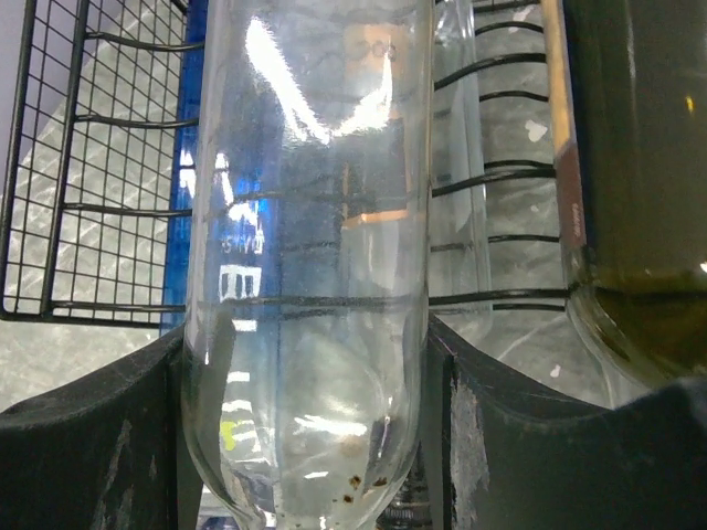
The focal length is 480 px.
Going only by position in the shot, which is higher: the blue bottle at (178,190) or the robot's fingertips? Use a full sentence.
In the shot, the blue bottle at (178,190) appears higher than the robot's fingertips.
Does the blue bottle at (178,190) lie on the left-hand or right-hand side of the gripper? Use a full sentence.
Horizontally, the blue bottle at (178,190) is offset from the gripper to the left.
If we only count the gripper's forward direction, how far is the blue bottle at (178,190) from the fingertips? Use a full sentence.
Along where the gripper points, the separation between its tips and the blue bottle at (178,190) is 10.3 centimeters.
